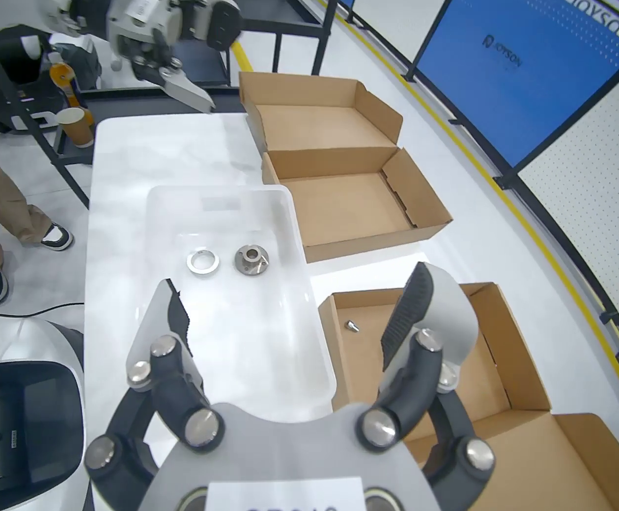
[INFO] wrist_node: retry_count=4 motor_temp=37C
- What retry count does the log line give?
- 4
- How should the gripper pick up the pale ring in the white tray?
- Grip it gently by its outer edge.
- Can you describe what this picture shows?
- An open two-fingered gripper is above a white table with a shallow white tray holding a pale ring and a metal flanged part, next to open cardboard boxes, with another robot arm in the background.
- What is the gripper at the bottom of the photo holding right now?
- Nothing, its fingers are open.
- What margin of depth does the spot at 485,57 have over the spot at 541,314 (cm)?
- 39.2 centimetres.
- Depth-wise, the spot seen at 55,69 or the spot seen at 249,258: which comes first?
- The spot seen at 249,258.
